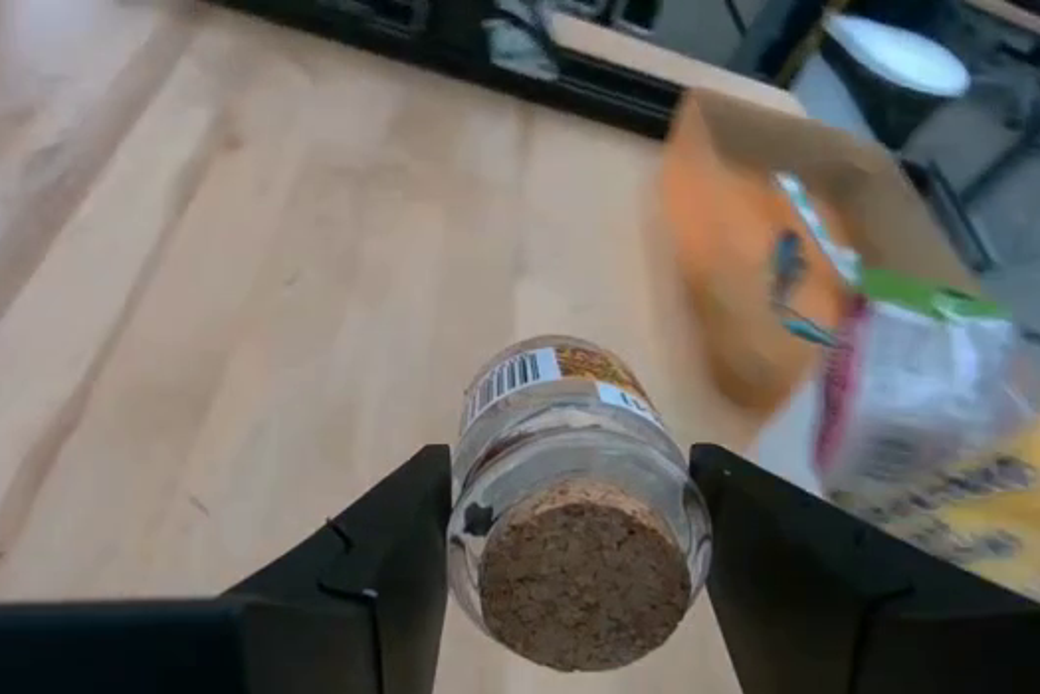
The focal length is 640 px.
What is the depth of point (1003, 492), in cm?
21.9
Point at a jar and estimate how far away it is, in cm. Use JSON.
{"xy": [579, 494], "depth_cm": 8.1}
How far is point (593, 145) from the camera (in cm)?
51.1
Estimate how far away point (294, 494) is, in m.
0.27
